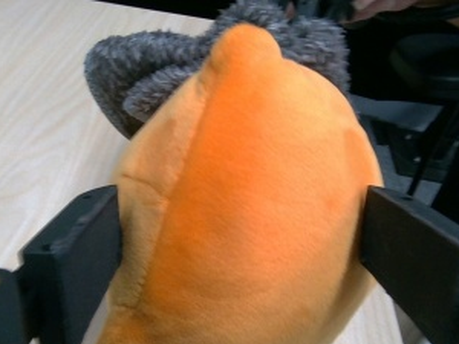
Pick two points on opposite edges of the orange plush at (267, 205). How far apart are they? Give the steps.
Actual size ≈ 6.9 cm
Edge pixels: (119, 190), (360, 215)
Apparent size = √((360 - 119)² + (215 - 190)²) = 242 px
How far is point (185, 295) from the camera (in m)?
0.081
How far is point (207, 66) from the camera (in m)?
0.089
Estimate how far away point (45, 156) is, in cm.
24.1
